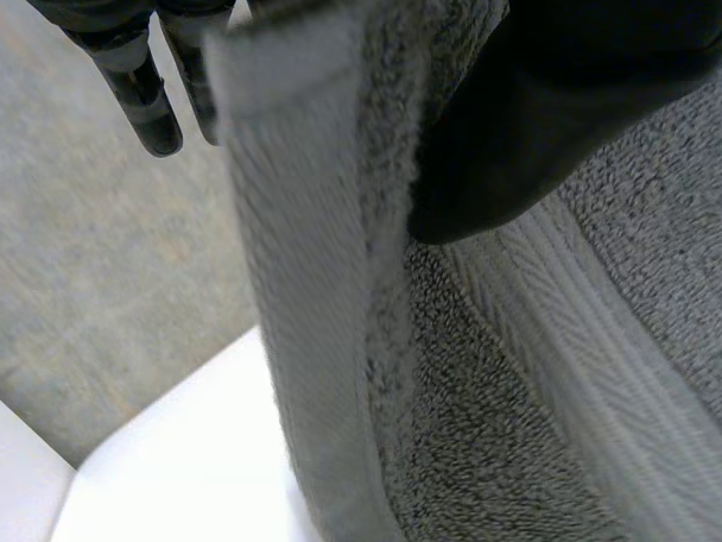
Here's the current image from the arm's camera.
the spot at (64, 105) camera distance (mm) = 527
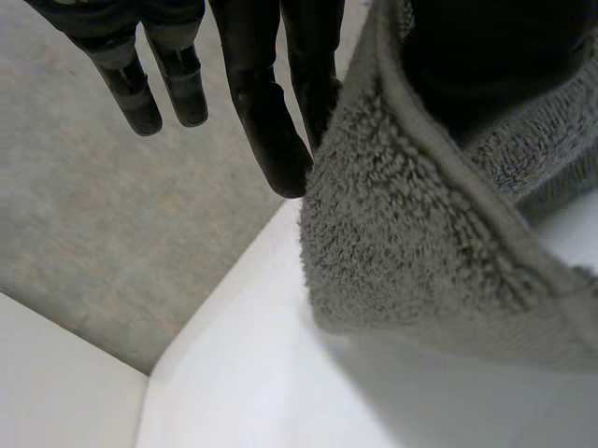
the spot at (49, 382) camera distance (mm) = 455
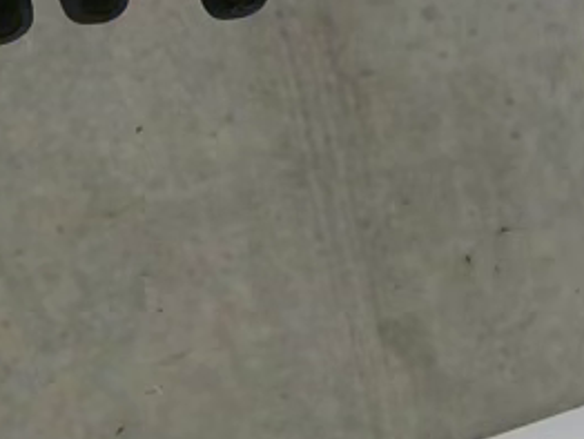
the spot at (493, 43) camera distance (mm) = 725
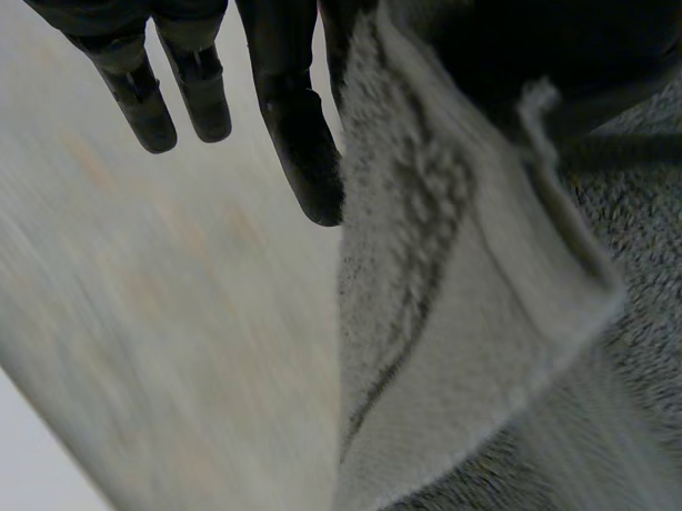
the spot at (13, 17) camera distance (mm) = 544
